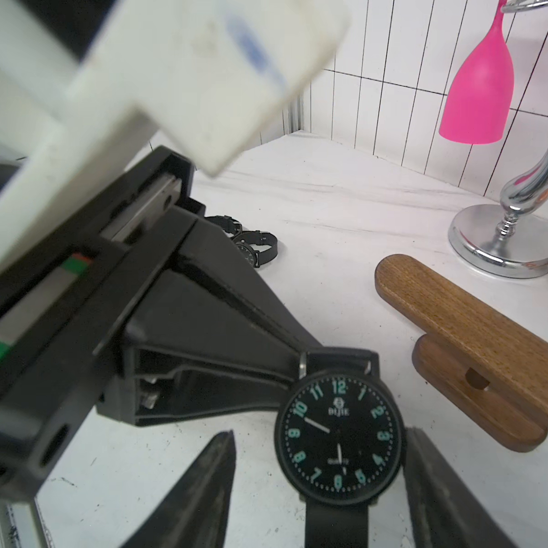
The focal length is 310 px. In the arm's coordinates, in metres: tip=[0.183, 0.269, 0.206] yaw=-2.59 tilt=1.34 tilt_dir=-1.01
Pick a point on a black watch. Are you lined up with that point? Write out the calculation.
Black watch: pixel (338, 432)
Going straight down, the gripper lands at: (317, 449)
Offset right in the image ≈ 0.006 m
Offset up in the image ≈ 0.000 m
Image right, in the arm's axes = (cos(yaw), sin(yaw)) = (cos(-2.59), sin(-2.59)) = (-0.852, -0.524)
Image up, in the arm's axes = (-sin(yaw), cos(yaw)) = (0.524, -0.852)
Move = offset right × image right + offset up × image up = 0.006 × (-0.852, -0.524) + 0.000 × (0.524, -0.852) = (-0.005, -0.003) m
Goal = tip + move = (0.183, 0.269) + (-0.005, -0.003) = (0.178, 0.266) m
Distance to move = √((-0.005)² + (-0.003)²) = 0.006 m
Lined up (within 0.02 m)? 0.006 < 0.02, so yes
